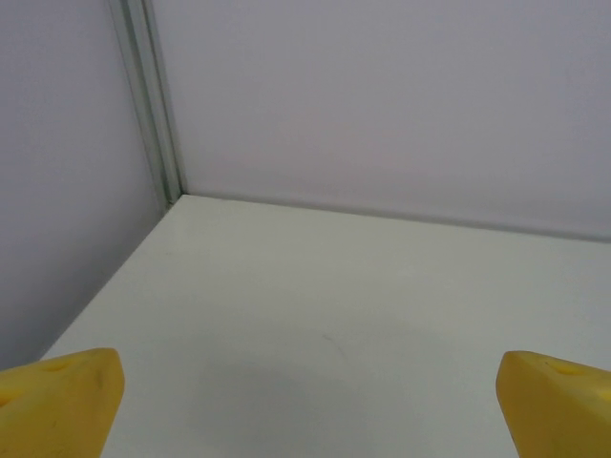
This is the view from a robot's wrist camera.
(1) The spot at pixel <542, 217> is how far from the camera (cm)? Answer in a sentence.
Solution: The camera sees the spot at pixel <542, 217> at a depth of 47.1 cm.
(2) Is the spot at pixel <355, 412> out past 50 cm from the camera? Write 1 for yes and 0 for no.
Solution: 0
(3) depth from camera for the spot at pixel <467, 435>
[cm] Answer in a sentence.
Solution: In camera coordinates, the spot at pixel <467, 435> has a depth of 25.6 cm.
(4) camera to the spot at pixel <456, 283> distance pls
[cm] Answer in a sentence.
Solution: The range from the camera to the spot at pixel <456, 283> is 37.5 cm.
